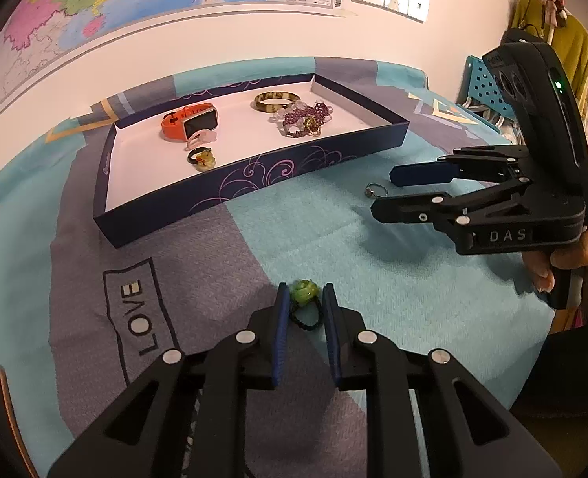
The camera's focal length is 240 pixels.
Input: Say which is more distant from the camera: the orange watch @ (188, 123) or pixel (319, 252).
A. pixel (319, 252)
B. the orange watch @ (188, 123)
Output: B.
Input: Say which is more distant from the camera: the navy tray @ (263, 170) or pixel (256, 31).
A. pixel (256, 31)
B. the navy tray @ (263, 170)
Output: A.
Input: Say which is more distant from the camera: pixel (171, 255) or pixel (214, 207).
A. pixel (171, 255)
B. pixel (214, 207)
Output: B.
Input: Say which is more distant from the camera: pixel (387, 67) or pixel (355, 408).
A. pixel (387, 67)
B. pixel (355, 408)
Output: A.
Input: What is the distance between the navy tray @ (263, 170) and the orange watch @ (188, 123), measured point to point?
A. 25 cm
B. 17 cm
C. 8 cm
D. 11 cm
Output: D.
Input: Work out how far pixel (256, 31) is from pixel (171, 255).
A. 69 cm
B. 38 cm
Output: B.
